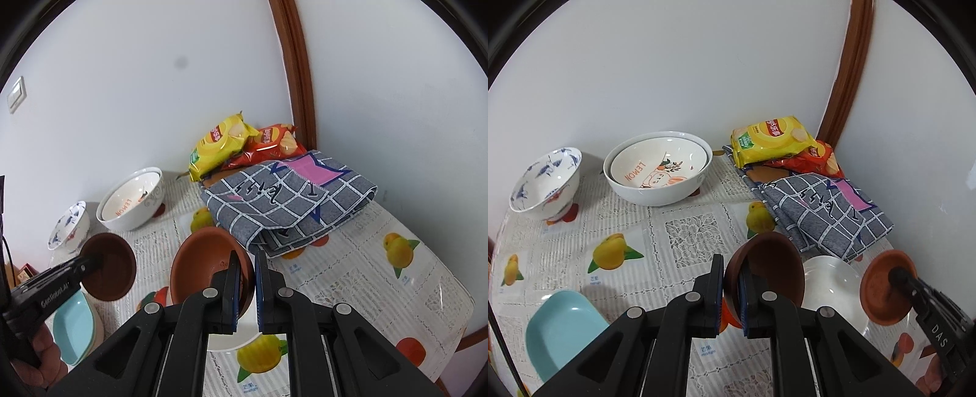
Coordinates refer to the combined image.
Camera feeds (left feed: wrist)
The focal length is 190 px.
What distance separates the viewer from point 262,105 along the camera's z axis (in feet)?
1.65

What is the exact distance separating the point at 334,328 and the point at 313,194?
0.26m

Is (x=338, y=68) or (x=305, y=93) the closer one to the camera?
(x=338, y=68)

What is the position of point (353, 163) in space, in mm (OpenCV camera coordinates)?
(297, -125, 460)

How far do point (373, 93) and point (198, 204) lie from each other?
0.46 meters

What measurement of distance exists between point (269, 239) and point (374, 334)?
0.21 m

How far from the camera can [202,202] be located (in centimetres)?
39.4

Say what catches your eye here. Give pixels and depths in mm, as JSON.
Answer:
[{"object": "orange-brown bowl", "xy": [204, 265], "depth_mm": 133}]

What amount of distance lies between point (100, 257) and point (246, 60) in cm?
54.6

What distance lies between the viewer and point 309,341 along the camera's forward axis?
0.155 feet

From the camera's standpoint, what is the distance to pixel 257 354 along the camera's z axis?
16.9 cm

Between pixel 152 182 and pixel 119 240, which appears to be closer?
pixel 119 240

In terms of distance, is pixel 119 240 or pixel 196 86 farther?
pixel 196 86

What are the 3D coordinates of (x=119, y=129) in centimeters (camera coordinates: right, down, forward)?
(-33.3, -20.3, 37.0)

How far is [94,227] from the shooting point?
41.9 centimetres

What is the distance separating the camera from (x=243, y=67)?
0.41 m

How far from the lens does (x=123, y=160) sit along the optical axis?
419mm

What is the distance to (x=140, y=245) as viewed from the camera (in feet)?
1.08
